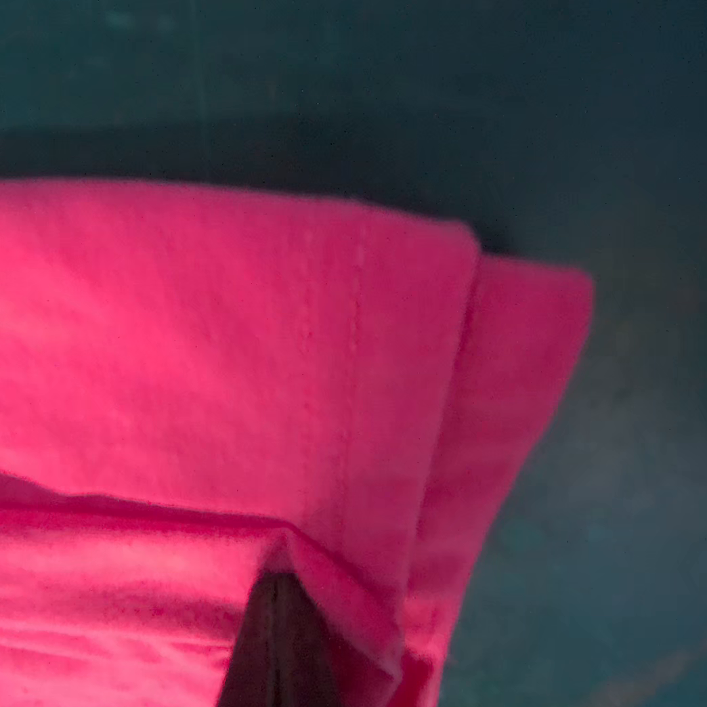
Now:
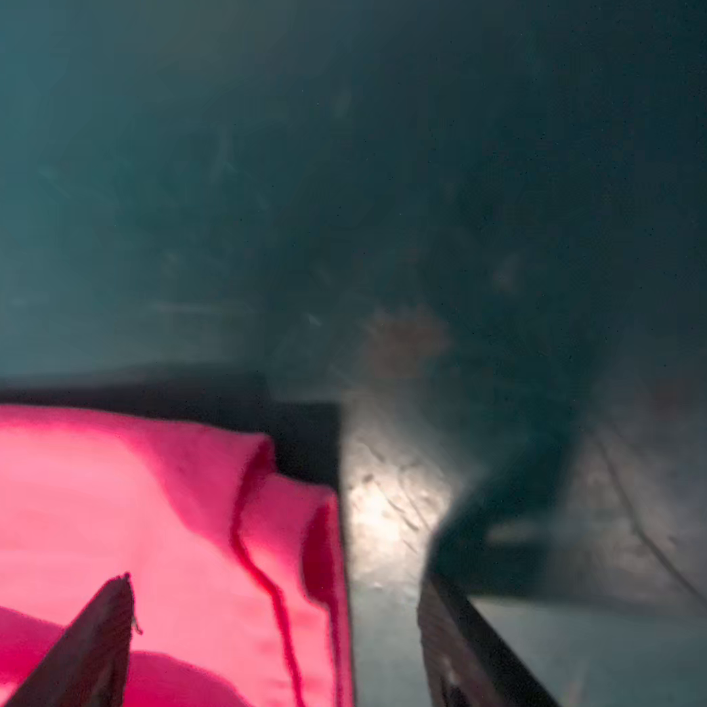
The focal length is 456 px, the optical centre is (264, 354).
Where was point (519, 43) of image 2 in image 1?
out of view
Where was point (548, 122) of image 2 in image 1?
out of view
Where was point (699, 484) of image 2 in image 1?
out of view
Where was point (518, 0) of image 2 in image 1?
out of view
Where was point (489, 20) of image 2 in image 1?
out of view
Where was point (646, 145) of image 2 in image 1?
out of view
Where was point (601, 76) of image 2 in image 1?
out of view
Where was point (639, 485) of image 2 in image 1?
out of view
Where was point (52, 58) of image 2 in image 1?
out of view
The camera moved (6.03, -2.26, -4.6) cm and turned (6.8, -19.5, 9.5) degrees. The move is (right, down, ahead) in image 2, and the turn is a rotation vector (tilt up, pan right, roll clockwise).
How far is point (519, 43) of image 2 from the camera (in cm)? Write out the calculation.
Same point in image 1: out of view, so can't triangulate
Depth by eye ~ 6.3 cm
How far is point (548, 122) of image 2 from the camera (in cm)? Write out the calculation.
Same point in image 1: out of view, so can't triangulate
Depth by eye ~ 6.5 cm
